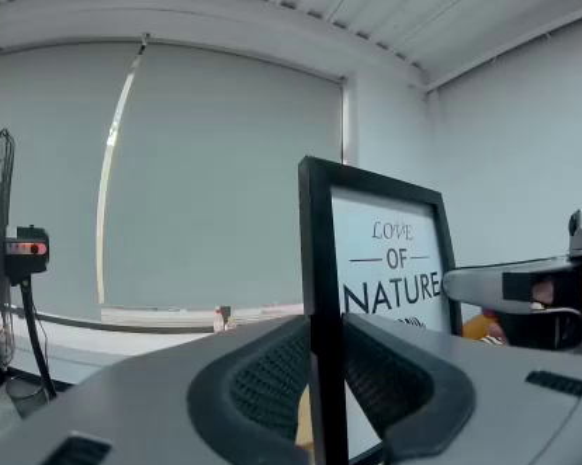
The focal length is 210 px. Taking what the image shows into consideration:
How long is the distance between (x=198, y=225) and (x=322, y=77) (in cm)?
191.3

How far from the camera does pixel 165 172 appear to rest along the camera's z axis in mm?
1554

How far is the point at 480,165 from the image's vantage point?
1649mm

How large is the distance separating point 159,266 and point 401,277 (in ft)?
5.990

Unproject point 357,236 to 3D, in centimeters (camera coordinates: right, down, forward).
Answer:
(4.4, 0.3, 13.6)

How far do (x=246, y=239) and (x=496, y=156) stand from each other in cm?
258.7

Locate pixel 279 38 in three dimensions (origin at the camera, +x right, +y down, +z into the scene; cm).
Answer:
(-18.3, -178.0, 153.0)

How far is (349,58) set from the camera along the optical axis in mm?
1718

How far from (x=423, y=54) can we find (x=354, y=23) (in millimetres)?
953

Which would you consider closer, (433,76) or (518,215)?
(518,215)

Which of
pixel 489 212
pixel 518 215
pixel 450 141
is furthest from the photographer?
pixel 450 141

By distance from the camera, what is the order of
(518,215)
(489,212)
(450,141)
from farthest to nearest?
(450,141), (489,212), (518,215)

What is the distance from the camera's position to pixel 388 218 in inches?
5.63

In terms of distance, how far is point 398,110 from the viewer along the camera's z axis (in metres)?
1.943

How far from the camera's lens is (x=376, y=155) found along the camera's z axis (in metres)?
1.846

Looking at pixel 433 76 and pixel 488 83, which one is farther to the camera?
pixel 433 76

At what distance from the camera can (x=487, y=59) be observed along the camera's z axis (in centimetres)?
125.4

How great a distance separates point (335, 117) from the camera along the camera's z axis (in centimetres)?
197.3

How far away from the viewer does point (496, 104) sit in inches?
53.13

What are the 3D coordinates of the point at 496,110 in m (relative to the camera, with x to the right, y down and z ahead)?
(2.114, -1.262, 1.364)

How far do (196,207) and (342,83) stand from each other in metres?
1.959

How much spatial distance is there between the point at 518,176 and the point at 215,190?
278.5cm

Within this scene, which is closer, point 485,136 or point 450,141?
point 485,136
